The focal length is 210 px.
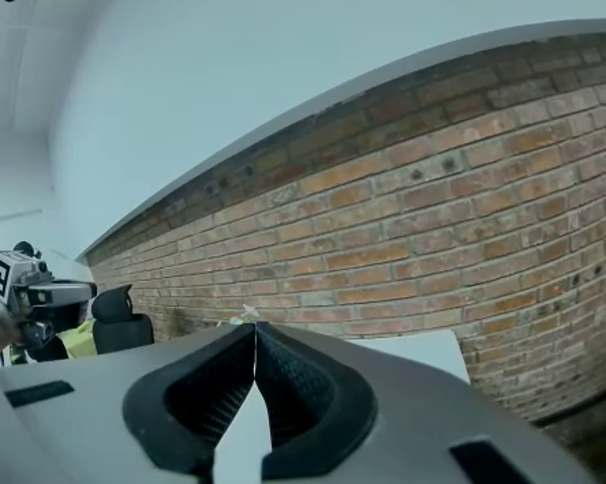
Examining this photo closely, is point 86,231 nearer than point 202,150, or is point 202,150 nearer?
point 202,150

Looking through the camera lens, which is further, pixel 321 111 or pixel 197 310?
pixel 197 310

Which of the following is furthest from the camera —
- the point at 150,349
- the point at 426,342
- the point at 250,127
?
the point at 426,342

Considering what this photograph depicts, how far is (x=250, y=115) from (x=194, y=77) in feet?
0.831

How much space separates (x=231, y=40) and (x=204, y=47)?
4.06 inches

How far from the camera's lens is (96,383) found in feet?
0.109

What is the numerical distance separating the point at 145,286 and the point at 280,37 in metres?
1.484

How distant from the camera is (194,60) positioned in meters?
0.418

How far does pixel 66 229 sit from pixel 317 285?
258.4 cm

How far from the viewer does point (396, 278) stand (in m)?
0.580

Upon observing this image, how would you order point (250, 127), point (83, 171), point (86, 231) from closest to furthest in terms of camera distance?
point (250, 127) → point (83, 171) → point (86, 231)

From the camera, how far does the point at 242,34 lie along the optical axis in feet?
1.191

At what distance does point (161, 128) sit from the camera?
52.7cm

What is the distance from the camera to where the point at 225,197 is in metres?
0.690

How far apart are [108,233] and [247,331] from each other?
152.2cm

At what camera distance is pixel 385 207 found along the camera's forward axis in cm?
53.9

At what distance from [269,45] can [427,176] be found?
1.622 ft

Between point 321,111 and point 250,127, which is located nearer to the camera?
point 250,127

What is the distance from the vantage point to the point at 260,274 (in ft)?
2.404

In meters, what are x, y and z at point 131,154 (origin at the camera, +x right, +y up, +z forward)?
(-0.687, 0.356, 0.612)

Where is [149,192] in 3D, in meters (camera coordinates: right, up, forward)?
(-0.576, 0.183, 0.629)

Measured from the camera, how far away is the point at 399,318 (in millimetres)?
608

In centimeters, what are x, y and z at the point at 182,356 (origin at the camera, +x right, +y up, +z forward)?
(-4.1, -4.2, 6.1)
